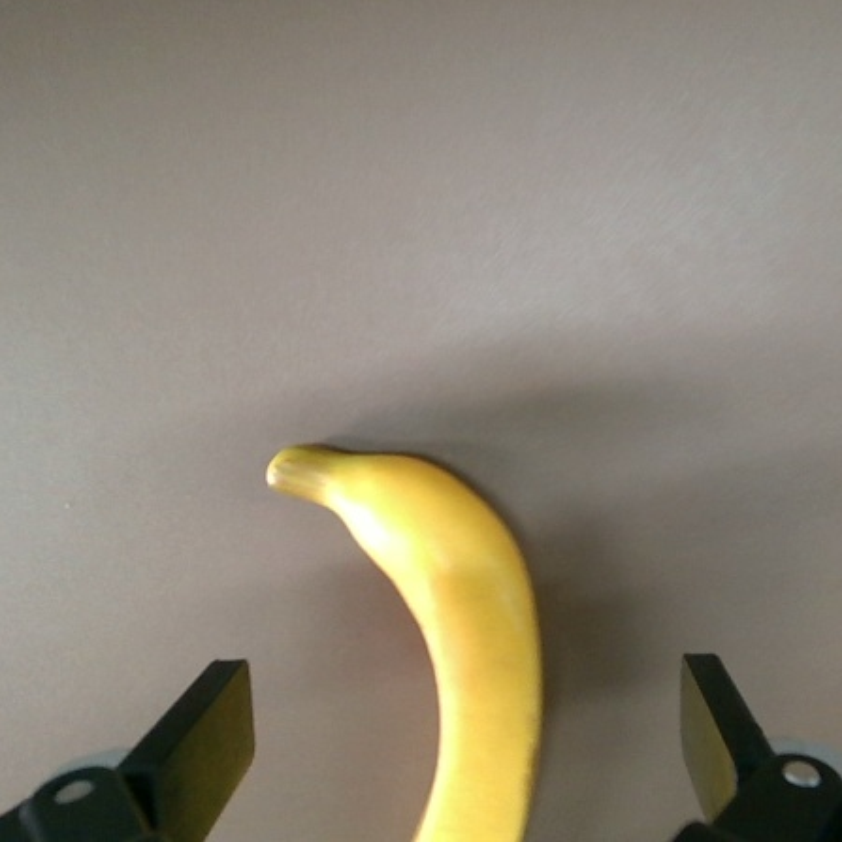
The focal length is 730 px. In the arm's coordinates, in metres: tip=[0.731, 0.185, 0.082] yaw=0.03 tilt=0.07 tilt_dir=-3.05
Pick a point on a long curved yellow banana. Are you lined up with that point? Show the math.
Long curved yellow banana: pixel (432, 535)
Going straight down, the gripper lands at: (498, 574)
Gap right in the image ≈ -0.021 m
Gap up in the image ≈ 0.013 m
Image right, in the arm's axes = (cos(yaw), sin(yaw)) = (cos(0.03), sin(0.03)) = (1.000, 0.030)
Image up, in the arm's axes = (-sin(yaw), cos(yaw)) = (-0.030, 1.000)
Move = gap right × image right + gap up × image up = -0.021 × (1.000, 0.030) + 0.013 × (-0.030, 1.000) = (-0.021, 0.012) m
Goal = tip + move = (0.731, 0.185) + (-0.021, 0.012) = (0.710, 0.197) m
Distance to move = √((-0.021)² + 0.012²) = 0.024 m
Lined up (within 0.02 m)? 0.024 ≥ 0.02, so no
